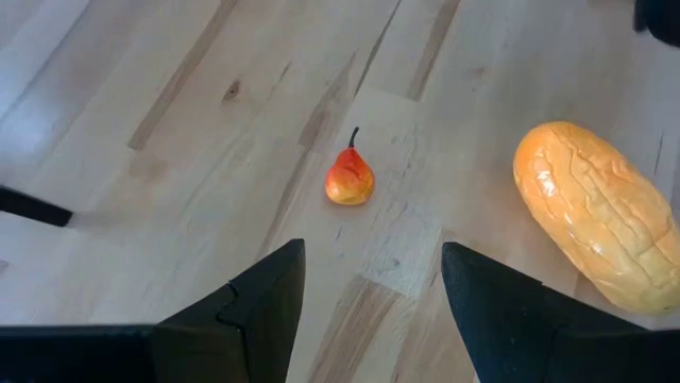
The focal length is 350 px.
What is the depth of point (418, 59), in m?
0.26
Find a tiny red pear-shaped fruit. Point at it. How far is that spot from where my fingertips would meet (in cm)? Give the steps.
Where the fingertips would meet: at (374, 255), depth: about 11.0 cm
Tiny red pear-shaped fruit: at (350, 180), depth: about 20.2 cm
Ahead = object depth - fingertip depth = 20.2 - 11.0 = 9.2 cm
Right of the fingertips: about -0.6 cm
Down from the fingertips: about -2.8 cm
Distance = sqrt(ahead^2 + right^2 + down^2) = sqrt(9.2^2 + (-0.6)^2 + (-2.8)^2) = 9.6 cm
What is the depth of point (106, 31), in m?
0.26
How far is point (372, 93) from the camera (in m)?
0.25
